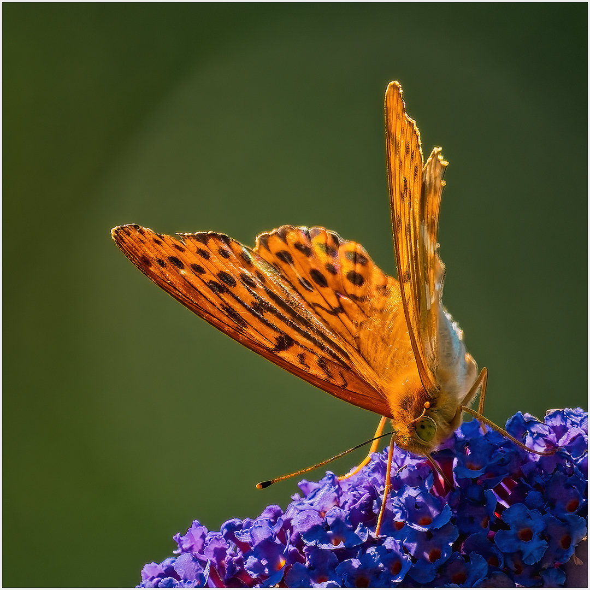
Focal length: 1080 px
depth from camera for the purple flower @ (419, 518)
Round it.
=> 11 cm
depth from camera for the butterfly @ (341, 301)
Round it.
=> 12 cm
